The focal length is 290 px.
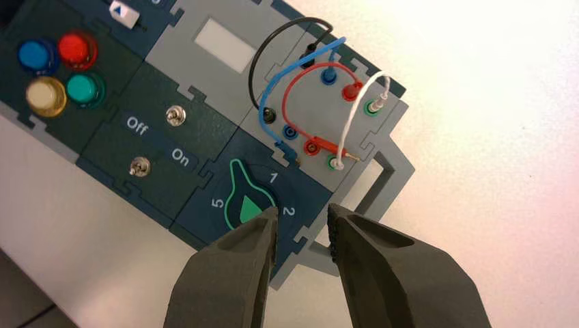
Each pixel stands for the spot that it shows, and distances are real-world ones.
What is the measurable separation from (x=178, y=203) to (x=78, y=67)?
0.144 metres

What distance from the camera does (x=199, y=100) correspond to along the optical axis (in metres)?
0.247

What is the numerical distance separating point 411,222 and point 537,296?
174 millimetres

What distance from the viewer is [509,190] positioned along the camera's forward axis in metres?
0.336

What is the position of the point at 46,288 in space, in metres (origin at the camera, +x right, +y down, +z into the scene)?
(-0.286, 0.147, 0.344)

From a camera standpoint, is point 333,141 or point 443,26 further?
point 443,26

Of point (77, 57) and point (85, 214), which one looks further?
point (85, 214)

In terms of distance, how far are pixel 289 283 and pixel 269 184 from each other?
15.4 centimetres

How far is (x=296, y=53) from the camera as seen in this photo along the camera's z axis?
245mm

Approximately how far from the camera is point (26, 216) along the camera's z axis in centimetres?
34.1

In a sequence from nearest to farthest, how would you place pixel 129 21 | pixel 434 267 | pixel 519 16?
pixel 434 267
pixel 129 21
pixel 519 16

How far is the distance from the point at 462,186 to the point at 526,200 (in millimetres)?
77

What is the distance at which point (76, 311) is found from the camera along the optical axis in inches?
13.59

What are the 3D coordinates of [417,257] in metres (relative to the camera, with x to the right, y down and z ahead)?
(0.037, 0.026, 0.081)

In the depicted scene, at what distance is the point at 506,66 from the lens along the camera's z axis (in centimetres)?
33.1

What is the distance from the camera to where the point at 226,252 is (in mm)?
85

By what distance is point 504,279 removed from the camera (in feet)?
1.116
